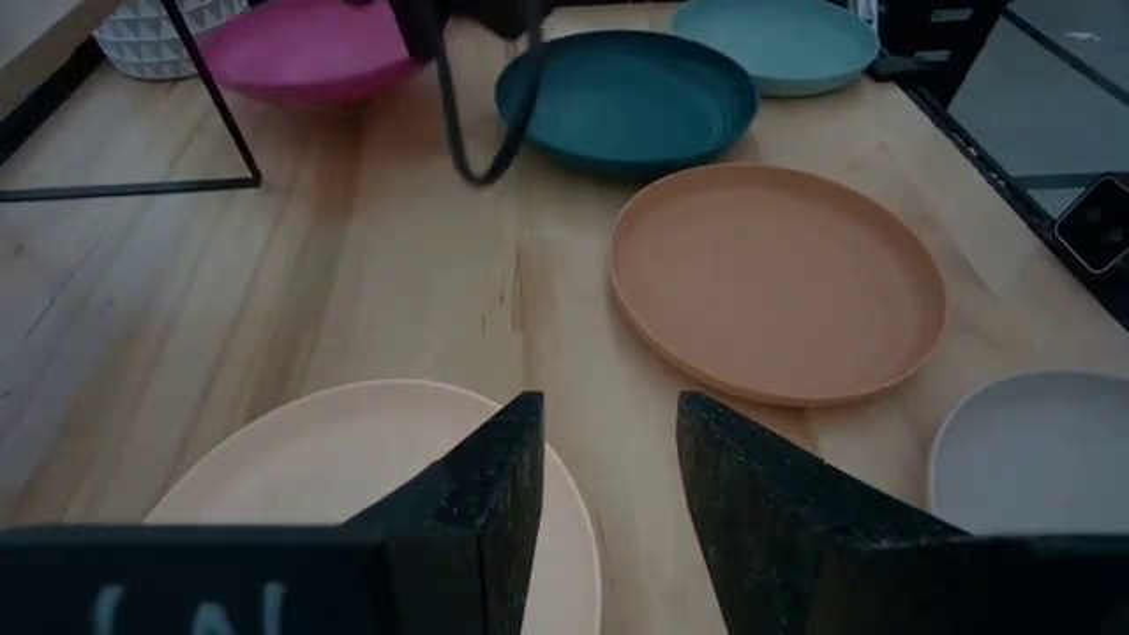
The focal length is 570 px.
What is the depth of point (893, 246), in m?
0.344
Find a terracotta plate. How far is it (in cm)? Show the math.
Pixel: (778, 283)
Edges: (613, 252), (944, 319)
Size in pixels = √((944 − 613)² + (319 − 252)²) = 338 px
Real size ≈ 18.1 cm
Distance = focal length × real size ÷ size in pixels = 570 × 18.1 ÷ 338 = 30.5 cm
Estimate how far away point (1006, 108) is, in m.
2.054
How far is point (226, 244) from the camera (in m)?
0.360
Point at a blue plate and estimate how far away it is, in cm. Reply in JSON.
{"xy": [644, 112], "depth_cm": 44.5}
